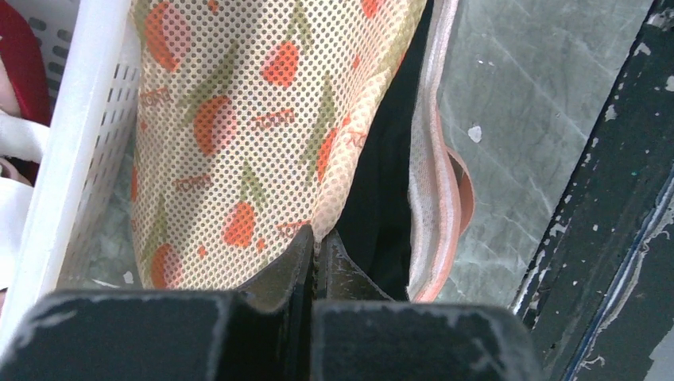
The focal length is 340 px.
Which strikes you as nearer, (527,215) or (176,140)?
(176,140)

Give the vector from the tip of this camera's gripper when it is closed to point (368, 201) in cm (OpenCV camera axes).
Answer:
(2.3, -1.3, 2.9)

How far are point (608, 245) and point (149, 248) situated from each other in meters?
0.293

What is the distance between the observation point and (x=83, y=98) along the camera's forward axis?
10.5cm

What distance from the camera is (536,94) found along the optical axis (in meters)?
0.215

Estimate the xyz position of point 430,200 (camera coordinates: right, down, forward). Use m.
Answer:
(0.049, 0.004, 0.177)

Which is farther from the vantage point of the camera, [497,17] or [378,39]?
[497,17]

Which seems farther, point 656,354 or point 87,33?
point 656,354

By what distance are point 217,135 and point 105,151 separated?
0.053 m

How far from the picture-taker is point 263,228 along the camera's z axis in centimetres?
17.2

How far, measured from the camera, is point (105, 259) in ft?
0.727

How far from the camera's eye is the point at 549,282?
9.39 inches

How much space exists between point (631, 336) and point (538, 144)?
160 millimetres

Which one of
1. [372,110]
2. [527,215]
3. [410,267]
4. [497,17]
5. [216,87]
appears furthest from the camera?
[527,215]

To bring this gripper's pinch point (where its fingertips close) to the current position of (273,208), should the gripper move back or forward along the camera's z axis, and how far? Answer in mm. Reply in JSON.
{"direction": "forward", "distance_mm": 21}

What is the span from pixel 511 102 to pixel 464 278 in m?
0.120

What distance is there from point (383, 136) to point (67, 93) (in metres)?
0.131

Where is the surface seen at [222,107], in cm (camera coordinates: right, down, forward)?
(-5.5, -4.2, 16.6)

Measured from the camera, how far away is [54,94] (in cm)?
19.7

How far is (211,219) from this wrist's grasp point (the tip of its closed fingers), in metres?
0.063

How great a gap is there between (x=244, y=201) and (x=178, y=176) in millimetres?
36

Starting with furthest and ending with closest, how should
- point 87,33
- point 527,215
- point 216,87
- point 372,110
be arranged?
point 527,215
point 216,87
point 372,110
point 87,33

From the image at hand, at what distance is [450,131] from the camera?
0.216 metres

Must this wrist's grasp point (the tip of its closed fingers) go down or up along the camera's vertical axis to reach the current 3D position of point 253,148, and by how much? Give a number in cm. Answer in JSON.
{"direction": "up", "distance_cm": 3.9}

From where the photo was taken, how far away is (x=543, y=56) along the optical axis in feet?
0.691

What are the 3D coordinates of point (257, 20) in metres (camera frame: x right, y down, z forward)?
(-0.037, -0.081, 0.159)

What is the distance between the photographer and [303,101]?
0.165 m
